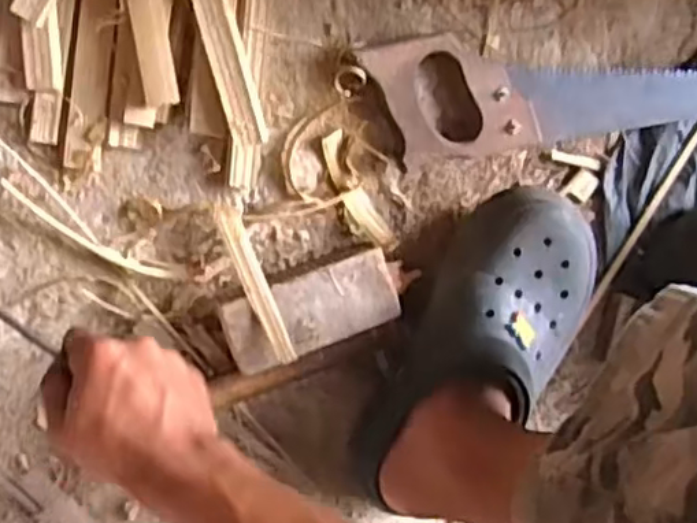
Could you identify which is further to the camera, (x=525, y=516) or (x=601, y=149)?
(x=601, y=149)

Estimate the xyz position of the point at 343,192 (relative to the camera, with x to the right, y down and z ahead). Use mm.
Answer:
(-4, -53, 639)

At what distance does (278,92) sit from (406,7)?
11.4 centimetres

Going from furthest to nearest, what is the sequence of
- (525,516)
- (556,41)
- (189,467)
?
(556,41) > (525,516) > (189,467)

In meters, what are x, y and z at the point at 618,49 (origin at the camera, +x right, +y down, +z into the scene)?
(0.214, -0.168, 0.679)

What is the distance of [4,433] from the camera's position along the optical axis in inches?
24.43

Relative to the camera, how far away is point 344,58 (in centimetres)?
60.1

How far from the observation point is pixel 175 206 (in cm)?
59.3

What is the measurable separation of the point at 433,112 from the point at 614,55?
0.524 ft

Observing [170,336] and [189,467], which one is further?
[170,336]

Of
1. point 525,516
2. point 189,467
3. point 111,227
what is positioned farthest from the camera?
point 111,227

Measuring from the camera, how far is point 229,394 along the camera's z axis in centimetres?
63.4

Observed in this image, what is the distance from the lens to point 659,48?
68.8cm

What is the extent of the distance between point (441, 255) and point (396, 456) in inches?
6.46

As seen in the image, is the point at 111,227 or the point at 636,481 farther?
the point at 111,227

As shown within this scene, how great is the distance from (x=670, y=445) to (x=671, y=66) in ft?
1.175

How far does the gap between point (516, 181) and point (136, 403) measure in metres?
0.371

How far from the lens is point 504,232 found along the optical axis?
0.629 metres

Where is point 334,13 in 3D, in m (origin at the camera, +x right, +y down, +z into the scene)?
(-0.010, -0.180, 0.607)

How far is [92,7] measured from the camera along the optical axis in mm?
560

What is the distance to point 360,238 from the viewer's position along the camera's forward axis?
649mm

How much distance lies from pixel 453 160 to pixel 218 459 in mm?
325

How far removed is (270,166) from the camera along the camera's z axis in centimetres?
61.2
